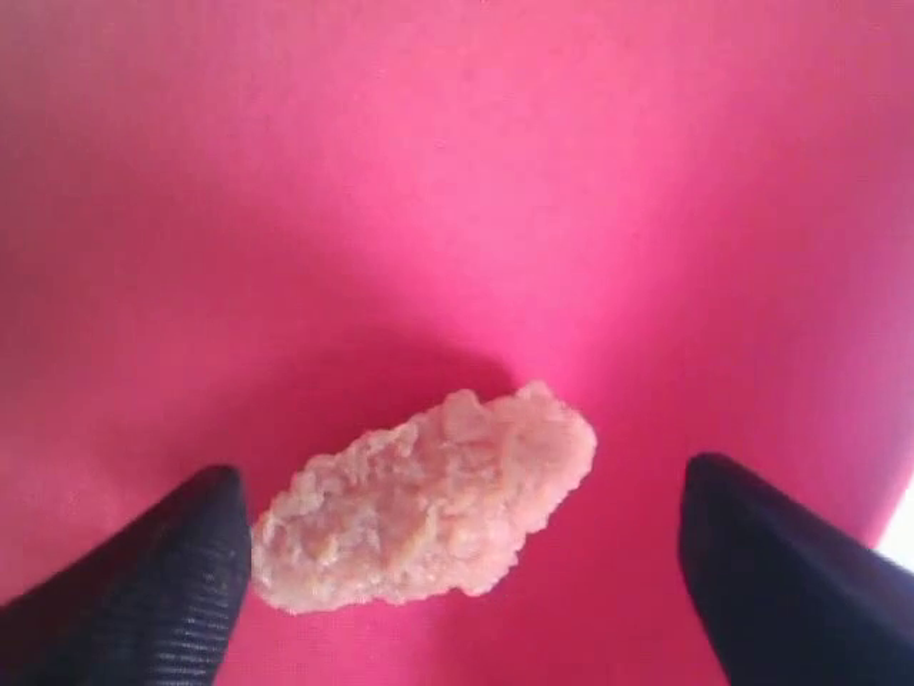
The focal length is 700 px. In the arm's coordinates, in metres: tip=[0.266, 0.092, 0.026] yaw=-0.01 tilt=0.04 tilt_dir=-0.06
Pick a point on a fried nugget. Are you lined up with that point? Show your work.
Fried nugget: at (427, 500)
Where the gripper would land: (457, 455)
Error right in the image ~ -0.005 m
Error up in the image ~ -0.008 m
Image right, in the arm's axes = (cos(yaw), sin(yaw)) = (cos(-0.01), sin(-0.01)) = (1.000, -0.010)
Image up, in the arm's axes = (-sin(yaw), cos(yaw)) = (0.010, 1.000)
Move = error right * image right + error up * image up = -0.005 * (1.000, -0.010) + (-0.008) * (0.010, 1.000) = (-0.005, -0.008) m
Target = tip + move = (0.266, 0.092) + (-0.005, -0.008) = (0.261, 0.084) m
Distance to move = sqrt((-0.005)**2 + (-0.008)**2) = 0.009 m
Lined up (within 0.02 m)? 0.009 < 0.02, so yes
